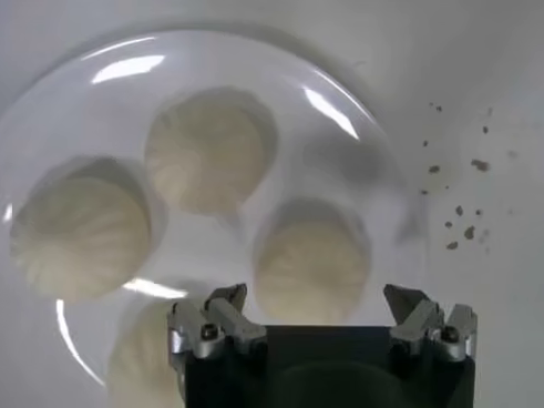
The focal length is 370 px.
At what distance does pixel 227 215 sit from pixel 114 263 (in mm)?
81

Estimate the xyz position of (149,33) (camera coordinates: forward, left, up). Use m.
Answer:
(0.270, 0.087, 0.122)

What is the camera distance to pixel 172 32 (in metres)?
0.253

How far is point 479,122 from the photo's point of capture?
0.287 m

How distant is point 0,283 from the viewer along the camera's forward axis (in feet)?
0.852

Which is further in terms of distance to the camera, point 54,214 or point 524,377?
point 524,377

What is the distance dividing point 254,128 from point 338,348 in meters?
0.170

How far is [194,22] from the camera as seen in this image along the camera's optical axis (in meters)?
0.276

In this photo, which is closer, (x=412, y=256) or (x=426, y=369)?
(x=426, y=369)

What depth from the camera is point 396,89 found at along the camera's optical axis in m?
0.283

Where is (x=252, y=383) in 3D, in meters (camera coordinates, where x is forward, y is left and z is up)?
(0.131, 0.007, -0.064)

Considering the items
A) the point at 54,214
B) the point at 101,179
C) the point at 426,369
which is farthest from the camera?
the point at 101,179

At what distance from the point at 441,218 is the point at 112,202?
0.791 ft

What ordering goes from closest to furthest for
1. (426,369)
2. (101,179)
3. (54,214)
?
1. (426,369)
2. (54,214)
3. (101,179)

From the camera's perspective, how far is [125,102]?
26.0cm

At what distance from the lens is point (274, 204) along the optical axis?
0.273 m

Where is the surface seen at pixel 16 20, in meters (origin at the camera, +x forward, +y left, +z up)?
(0.268, 0.176, 0.127)

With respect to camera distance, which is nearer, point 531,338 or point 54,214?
point 54,214

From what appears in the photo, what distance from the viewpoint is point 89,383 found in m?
0.266

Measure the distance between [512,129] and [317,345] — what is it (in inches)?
10.05

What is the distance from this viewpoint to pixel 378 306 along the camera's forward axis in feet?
0.907

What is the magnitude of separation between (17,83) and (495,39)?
0.364m

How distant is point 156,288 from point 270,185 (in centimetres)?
11.0
